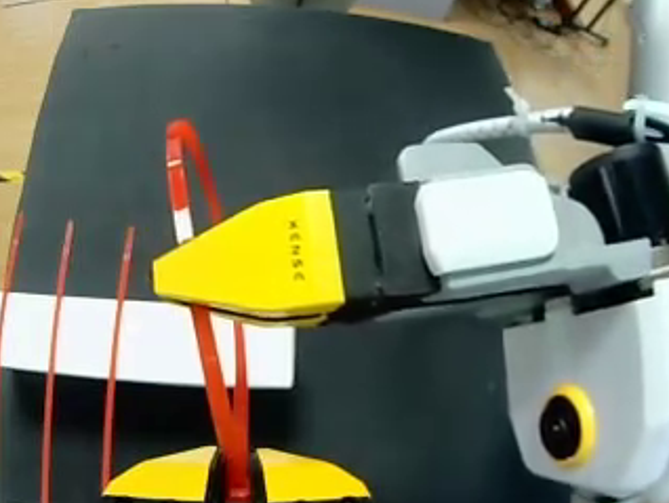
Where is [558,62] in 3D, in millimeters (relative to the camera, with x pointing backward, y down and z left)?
(-2030, -991, -1250)

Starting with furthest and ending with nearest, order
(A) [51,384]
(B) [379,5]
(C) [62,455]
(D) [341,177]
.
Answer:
1. (B) [379,5]
2. (D) [341,177]
3. (C) [62,455]
4. (A) [51,384]

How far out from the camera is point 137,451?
0.372 m

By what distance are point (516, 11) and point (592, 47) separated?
611mm

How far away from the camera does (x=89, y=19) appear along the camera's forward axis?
515 mm

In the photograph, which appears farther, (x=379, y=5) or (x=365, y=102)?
(x=379, y=5)

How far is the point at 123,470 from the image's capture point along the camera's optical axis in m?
0.362

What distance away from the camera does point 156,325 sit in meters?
0.313

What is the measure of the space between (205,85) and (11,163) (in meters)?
1.116

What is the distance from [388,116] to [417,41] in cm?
17.7

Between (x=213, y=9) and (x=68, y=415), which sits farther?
(x=213, y=9)

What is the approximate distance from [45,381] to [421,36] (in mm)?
698

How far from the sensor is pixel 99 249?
422mm

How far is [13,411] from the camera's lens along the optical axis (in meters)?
0.344

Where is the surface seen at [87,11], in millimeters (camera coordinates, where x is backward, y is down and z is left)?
(-520, -367, 349)

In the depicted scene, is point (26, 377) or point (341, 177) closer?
point (26, 377)

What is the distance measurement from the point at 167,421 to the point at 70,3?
1881 millimetres

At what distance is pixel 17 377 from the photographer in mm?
356

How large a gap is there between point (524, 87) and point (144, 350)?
2.054m

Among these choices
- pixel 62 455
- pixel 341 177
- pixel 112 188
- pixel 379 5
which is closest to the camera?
pixel 62 455

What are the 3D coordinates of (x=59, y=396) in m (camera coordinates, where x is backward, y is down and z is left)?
(-0.365, 0.147, 0.267)

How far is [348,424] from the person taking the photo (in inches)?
17.04

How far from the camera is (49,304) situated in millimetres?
296
